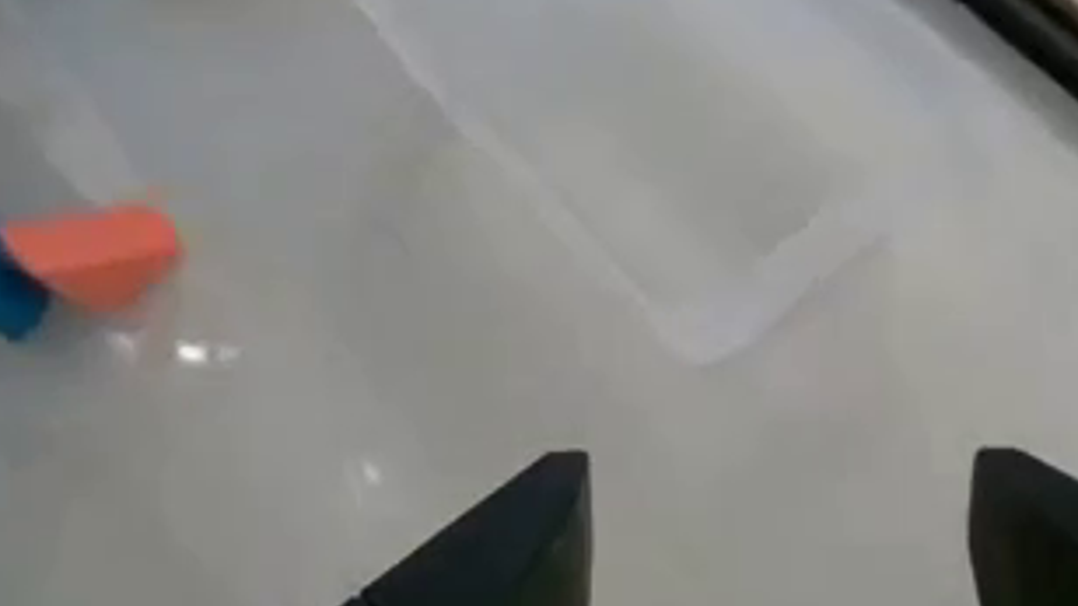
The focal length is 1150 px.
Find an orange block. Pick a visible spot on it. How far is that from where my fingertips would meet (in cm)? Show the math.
Where the fingertips would meet: pixel (809, 517), depth ≈ 10.9 cm
Orange block: pixel (96, 253), depth ≈ 40.1 cm
Forward = object depth - fingertip depth = 40.1 - 10.9 = 29.2 cm
Right of the fingertips ≈ -22.3 cm
Down from the fingertips ≈ -4.3 cm
Total distance = sqrt(forward^2 + right^2 + down^2) = sqrt(29.2^2 + (-22.3)^2 + (-4.3)^2) = 37.0 cm
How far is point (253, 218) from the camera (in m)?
0.434
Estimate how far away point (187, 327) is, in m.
0.418
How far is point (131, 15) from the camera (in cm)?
47.9
